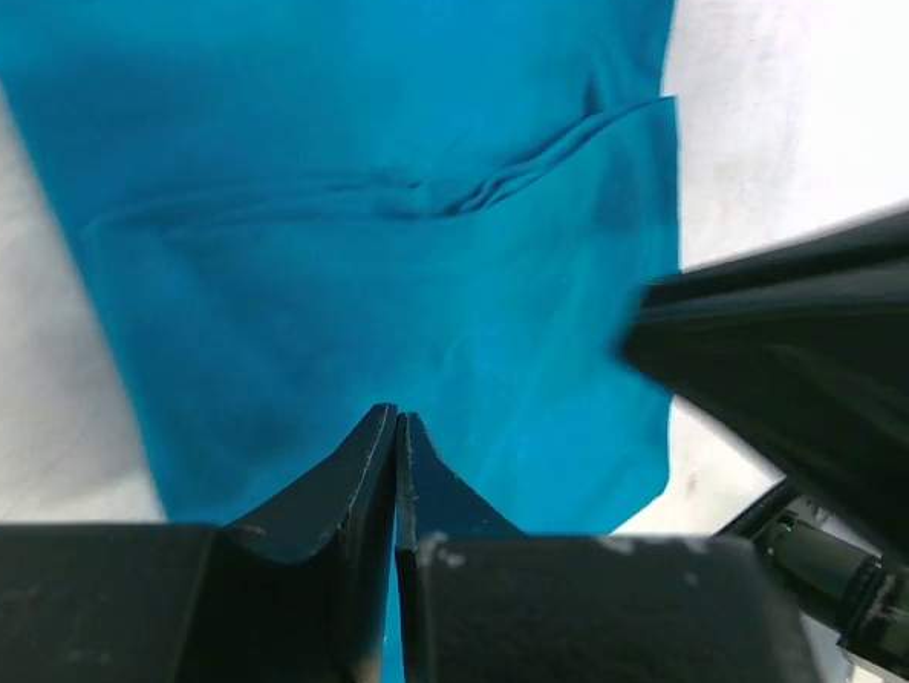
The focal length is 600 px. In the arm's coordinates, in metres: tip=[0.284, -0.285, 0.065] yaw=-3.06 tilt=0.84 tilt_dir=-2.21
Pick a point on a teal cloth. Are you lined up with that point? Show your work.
Teal cloth: pixel (338, 198)
Going straight down, the gripper lands at: (316, 377)
Error right in the picture: about 0.008 m
Error up in the picture: about 0.052 m
Picture right, in the arm's axes = (cos(yaw), sin(yaw)) = (cos(-3.06), sin(-3.06)) = (-0.997, -0.082)
Picture up, in the arm's axes = (-sin(yaw), cos(yaw)) = (0.082, -0.997)
Move = error right * picture right + error up * picture up = 0.008 * (-0.997, -0.082) + 0.052 * (0.082, -0.997) = (-0.004, -0.052) m
Target = tip + move = (0.284, -0.285) + (-0.004, -0.052) = (0.280, -0.337) m
Distance to move = sqrt((-0.004)^2 + (-0.052)^2) = 0.052 m
Lined up (within 0.02 m)? 0.052 >= 0.02, so no
